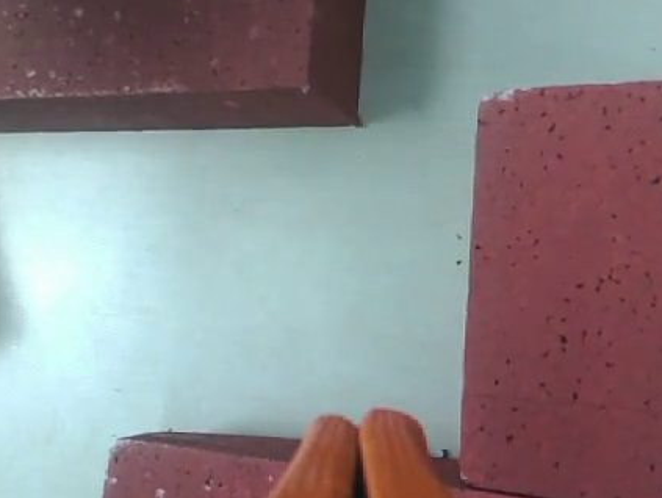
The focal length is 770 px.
Straight-line distance, the surface at (160, 36) to the surface at (122, 241): 97 mm.
Straight-line distance, the surface at (302, 284) to the surface at (310, 47): 93 mm.
Straight-line distance, the surface at (633, 262) to the surface at (108, 411): 228 mm.
Along the camera's viewing axis, the surface at (557, 273) is 217 mm out.
The range from the camera to the surface at (310, 47) is 263 mm.
Seen from the camera, the surface at (122, 241) lies at a depth of 342 mm.
